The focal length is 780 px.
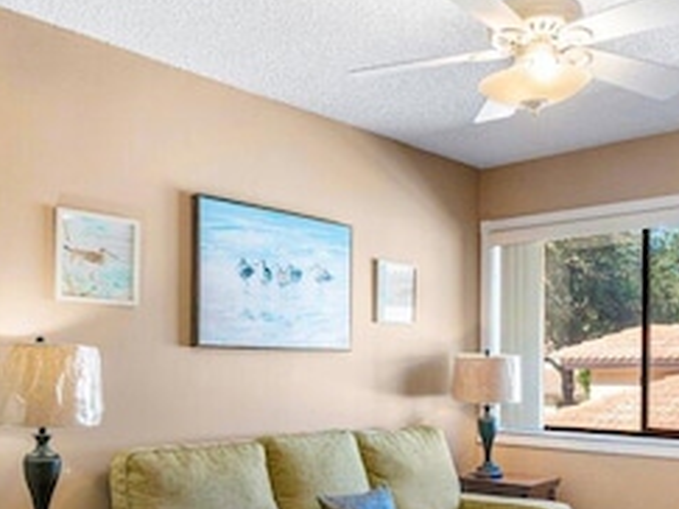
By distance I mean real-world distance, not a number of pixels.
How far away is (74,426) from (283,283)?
130cm

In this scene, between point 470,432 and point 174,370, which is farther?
point 470,432

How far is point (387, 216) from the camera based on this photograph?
431 cm

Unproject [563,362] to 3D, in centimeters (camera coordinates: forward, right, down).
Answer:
(467, 137, 68)

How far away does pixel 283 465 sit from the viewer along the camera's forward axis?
323 centimetres

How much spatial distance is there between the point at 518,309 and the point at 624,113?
56.6 inches

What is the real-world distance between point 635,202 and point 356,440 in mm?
2001

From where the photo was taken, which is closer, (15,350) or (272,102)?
(15,350)

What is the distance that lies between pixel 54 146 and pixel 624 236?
3089 mm

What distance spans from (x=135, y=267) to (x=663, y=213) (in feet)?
8.92

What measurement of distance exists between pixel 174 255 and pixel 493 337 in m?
2.32

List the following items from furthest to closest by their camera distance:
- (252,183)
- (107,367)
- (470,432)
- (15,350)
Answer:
(470,432) → (252,183) → (107,367) → (15,350)

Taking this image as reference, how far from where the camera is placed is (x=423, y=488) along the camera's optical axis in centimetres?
362

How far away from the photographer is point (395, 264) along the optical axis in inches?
170

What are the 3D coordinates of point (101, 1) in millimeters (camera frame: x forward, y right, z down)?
(2827, -802, -828)

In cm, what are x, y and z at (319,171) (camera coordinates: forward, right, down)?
(397, -9, -38)

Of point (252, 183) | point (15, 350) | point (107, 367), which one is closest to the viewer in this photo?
point (15, 350)

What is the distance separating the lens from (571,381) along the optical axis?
15.1 ft

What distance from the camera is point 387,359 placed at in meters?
4.21

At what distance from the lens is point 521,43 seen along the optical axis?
7.61 ft

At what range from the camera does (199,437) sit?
3254 mm

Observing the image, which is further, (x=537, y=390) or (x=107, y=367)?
(x=537, y=390)

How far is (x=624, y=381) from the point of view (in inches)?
171
